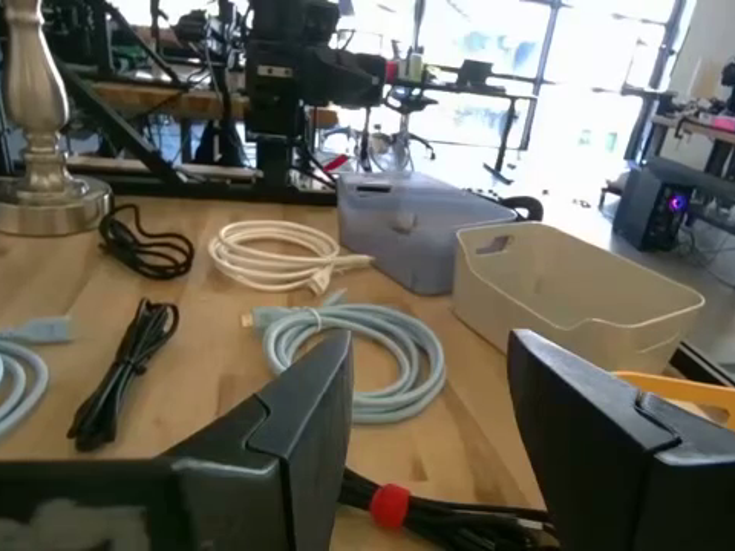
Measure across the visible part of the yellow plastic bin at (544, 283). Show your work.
Physical size ≈ 20.1 cm
Opposite edges: (455, 276), (694, 318)
Size in pixels = √((694 - 455)² + (318 - 276)²) = 243 px
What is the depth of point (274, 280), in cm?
51.7
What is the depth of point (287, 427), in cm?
6.6
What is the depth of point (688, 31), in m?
3.72
